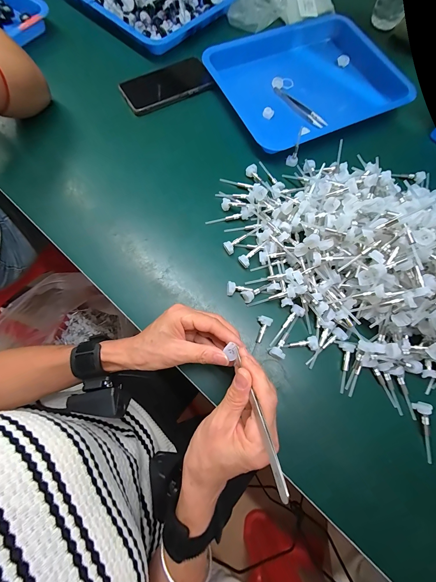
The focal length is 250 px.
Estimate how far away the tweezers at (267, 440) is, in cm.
22.2
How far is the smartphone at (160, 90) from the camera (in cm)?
46.0
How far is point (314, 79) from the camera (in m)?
0.444
